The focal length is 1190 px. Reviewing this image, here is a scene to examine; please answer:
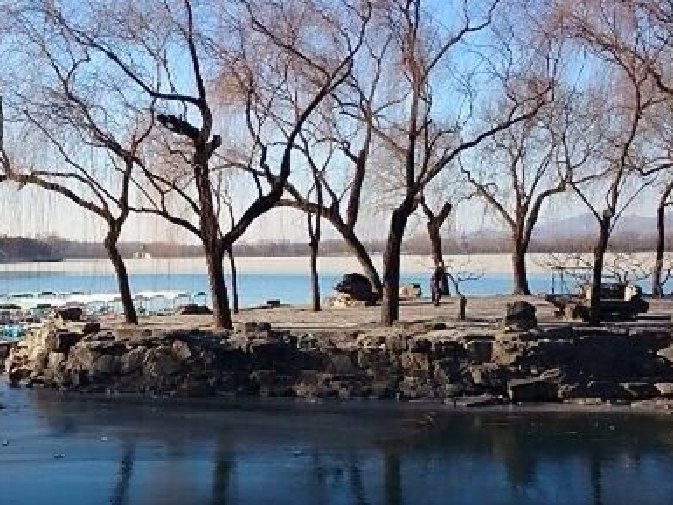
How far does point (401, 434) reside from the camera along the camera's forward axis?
15.4m

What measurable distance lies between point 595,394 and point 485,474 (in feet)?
20.3

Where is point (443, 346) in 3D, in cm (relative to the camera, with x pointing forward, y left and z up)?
(1909, -170, -151)

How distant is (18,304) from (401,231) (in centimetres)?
1587

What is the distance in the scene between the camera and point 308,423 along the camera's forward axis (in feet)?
54.0

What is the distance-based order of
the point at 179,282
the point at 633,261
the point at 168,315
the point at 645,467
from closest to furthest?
the point at 645,467 < the point at 168,315 < the point at 633,261 < the point at 179,282

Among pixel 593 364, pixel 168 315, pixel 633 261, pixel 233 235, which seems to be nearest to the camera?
pixel 593 364

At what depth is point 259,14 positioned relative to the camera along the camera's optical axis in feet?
71.3

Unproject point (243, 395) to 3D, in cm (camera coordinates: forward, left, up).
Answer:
(1952, 153, -236)

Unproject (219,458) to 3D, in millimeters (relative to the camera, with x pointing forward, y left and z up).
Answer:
(13535, 1342, -2363)

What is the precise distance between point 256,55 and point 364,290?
9285mm

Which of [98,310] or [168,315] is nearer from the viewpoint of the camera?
[168,315]

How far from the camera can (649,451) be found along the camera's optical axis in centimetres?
1394

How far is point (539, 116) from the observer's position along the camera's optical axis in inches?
1074

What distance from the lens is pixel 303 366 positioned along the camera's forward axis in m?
19.7

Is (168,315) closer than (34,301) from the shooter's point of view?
Yes

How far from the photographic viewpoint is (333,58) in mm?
23304

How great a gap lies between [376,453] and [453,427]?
240 cm

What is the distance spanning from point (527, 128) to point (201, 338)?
14.4m

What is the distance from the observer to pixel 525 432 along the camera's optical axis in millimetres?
15466

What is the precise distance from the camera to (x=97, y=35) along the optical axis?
69.3 feet

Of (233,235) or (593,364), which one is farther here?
(233,235)

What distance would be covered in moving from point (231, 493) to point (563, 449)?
4529 millimetres
